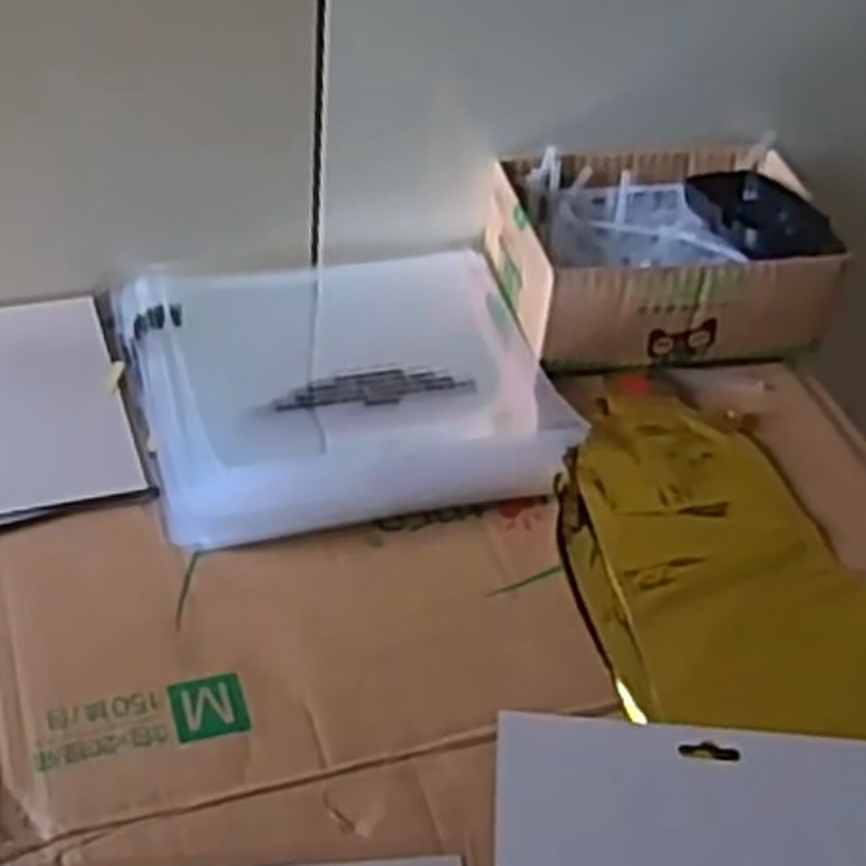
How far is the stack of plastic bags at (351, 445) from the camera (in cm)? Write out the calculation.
Endpoints: (160, 495), (588, 424)
Actual size ≈ 24.6 cm
Size in the image = √((588 − 160)² + (495 − 424)²) = 434 px
Focal length ≈ 1240 px
Distance from the camera = focal length × actual size ÷ size in the image = 1240 × 24.6 ÷ 434 = 70.3 cm
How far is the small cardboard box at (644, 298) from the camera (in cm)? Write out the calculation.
Endpoints: (492, 271), (849, 255)
Actual size ≈ 21.6 cm
Size in the image = √((849 − 492)² + (271 − 255)²) = 357 px
Distance from the camera = focal length × actual size ÷ size in the image = 1240 × 21.6 ÷ 357 = 75.0 cm
